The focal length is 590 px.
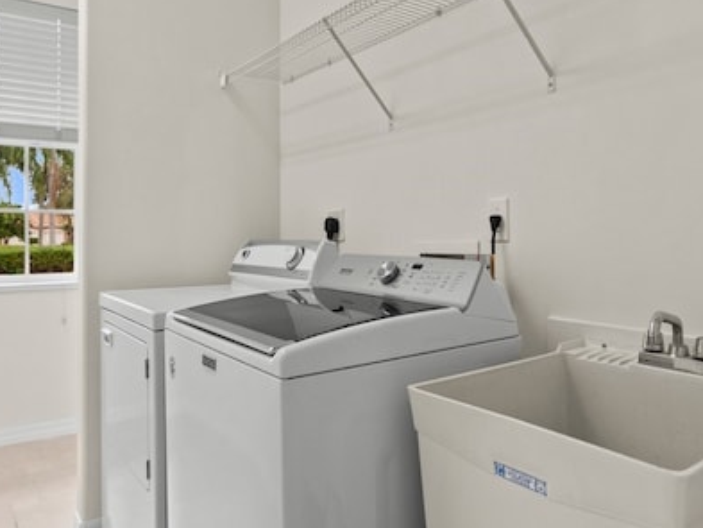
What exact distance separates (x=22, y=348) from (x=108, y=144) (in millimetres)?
1716

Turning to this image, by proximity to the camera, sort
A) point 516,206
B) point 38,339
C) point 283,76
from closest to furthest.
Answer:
point 516,206 → point 283,76 → point 38,339

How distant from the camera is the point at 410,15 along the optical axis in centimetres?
187

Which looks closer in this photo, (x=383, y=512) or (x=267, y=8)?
(x=383, y=512)

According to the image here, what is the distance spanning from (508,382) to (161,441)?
0.98 metres

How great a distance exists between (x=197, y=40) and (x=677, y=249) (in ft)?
6.55

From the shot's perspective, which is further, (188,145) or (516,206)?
(188,145)

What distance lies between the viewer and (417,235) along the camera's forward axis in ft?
6.38

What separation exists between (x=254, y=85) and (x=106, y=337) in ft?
4.15

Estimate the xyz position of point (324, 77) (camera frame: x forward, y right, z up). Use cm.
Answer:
(234, -11, 76)

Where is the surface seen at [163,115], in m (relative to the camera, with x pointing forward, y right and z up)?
(2.36, -0.79, 0.62)

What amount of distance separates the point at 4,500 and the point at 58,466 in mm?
384

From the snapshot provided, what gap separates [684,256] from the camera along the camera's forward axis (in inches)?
51.5

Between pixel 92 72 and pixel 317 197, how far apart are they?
3.33 feet

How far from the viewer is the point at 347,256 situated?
72.4 inches

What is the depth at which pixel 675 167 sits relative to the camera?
1305 millimetres

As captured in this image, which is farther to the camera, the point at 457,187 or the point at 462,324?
the point at 457,187

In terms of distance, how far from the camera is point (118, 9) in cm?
222

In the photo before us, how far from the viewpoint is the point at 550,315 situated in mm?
1583

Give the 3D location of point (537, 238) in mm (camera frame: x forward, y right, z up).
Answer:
(1595, 490, 72)

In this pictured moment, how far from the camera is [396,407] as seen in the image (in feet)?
4.26

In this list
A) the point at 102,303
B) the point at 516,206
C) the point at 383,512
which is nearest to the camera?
the point at 383,512

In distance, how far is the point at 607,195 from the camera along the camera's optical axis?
56.5 inches
